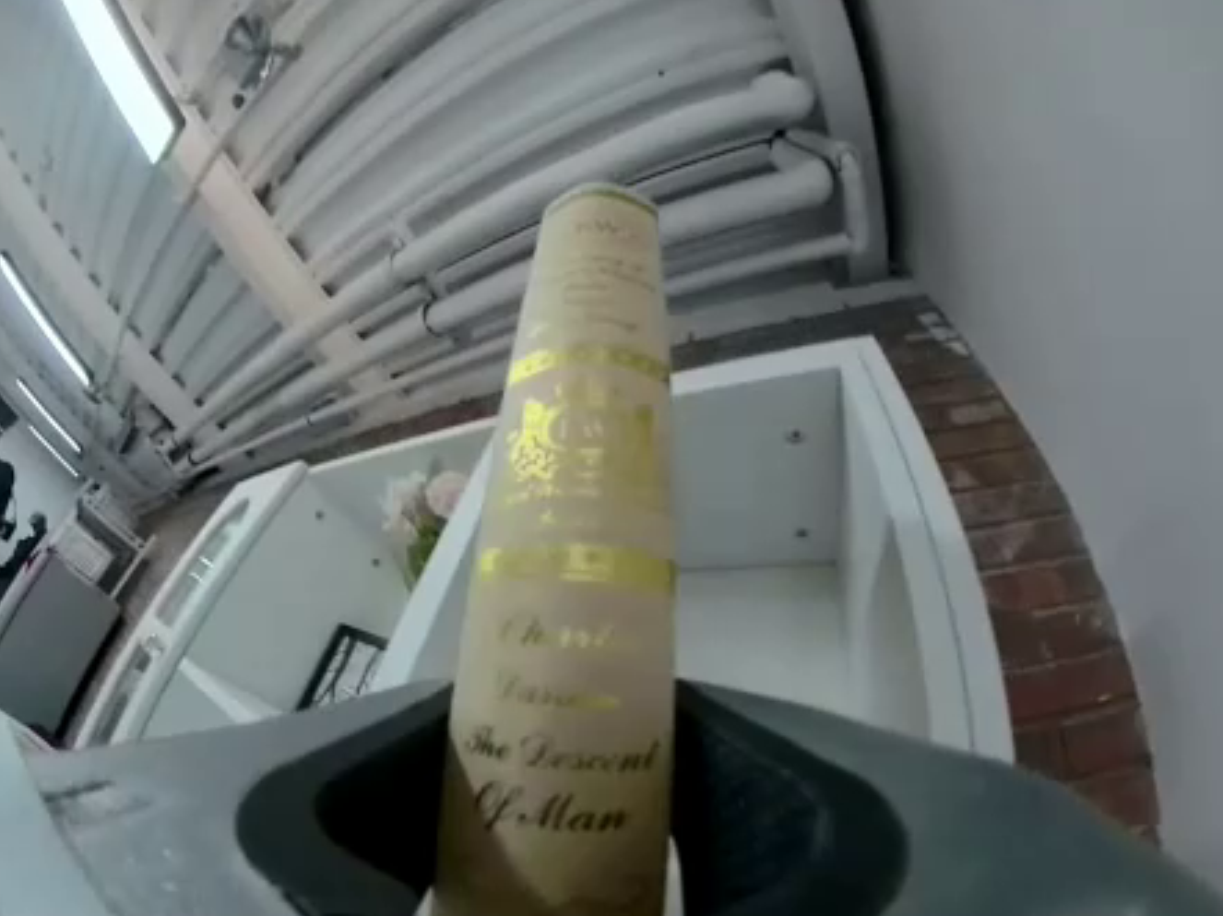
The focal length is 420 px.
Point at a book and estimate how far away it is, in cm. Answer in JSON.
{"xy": [571, 651], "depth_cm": 8.2}
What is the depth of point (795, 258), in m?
0.76
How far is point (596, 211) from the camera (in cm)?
13.4
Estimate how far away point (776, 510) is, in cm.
36.8
